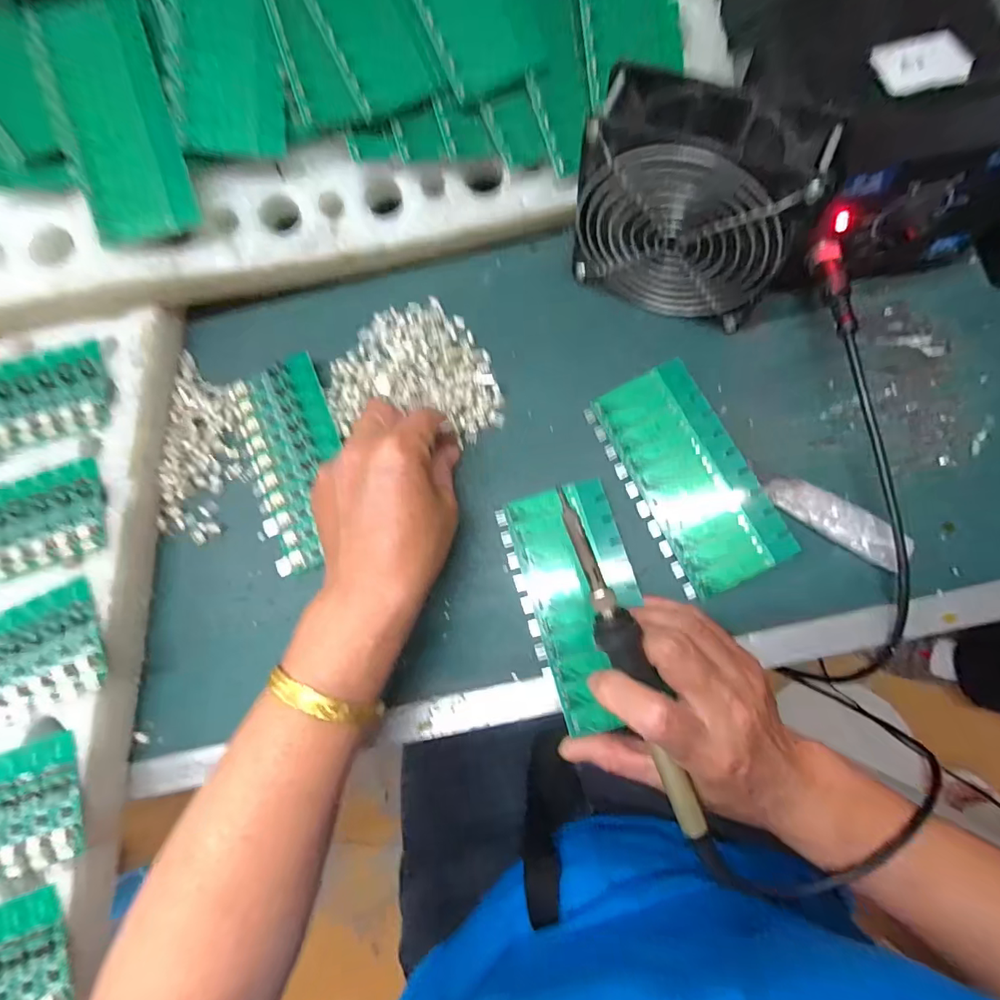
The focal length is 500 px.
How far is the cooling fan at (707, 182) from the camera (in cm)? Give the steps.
Opposite edges: (587, 122), (835, 186)
Physical size ≈ 14.7 cm
Size in pixels = √((835 - 587)² + (186 - 122)²) = 256 px
Depth = focal length · physical size / size in pixels = 500 · 14.7 / 256 = 28.7 cm
